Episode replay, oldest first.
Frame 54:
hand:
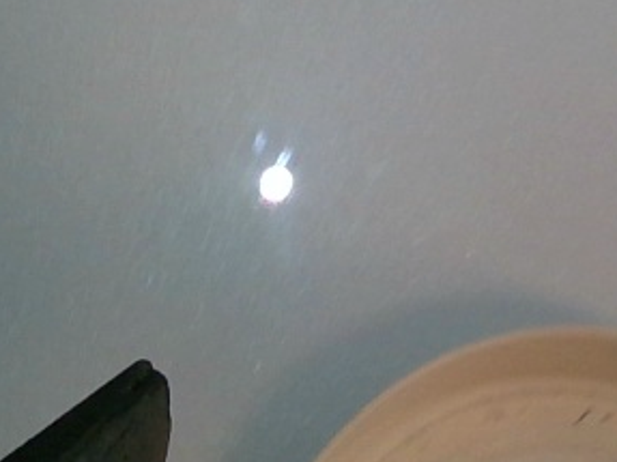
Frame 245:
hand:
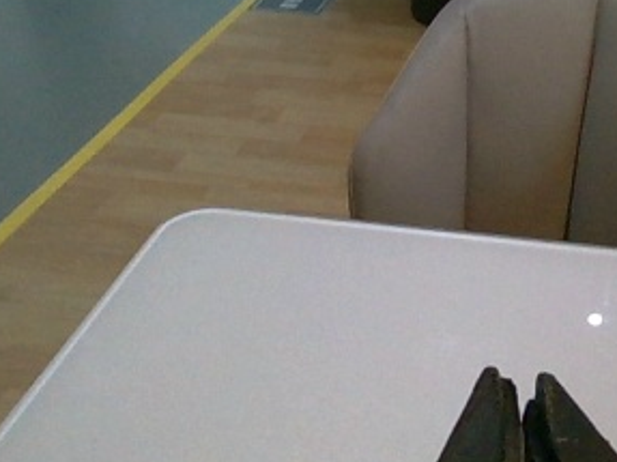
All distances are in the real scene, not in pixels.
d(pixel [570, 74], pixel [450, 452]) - 32.5in
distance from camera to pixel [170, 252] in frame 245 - 31.3in
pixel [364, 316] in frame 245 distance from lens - 27.3in
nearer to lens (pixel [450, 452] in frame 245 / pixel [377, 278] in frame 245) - Pixel [450, 452] in frame 245
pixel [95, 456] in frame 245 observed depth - 22.9in
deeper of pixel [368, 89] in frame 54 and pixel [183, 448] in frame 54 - Pixel [368, 89] in frame 54
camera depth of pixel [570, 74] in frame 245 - 33.3in
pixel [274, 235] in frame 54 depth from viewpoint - 11.9in
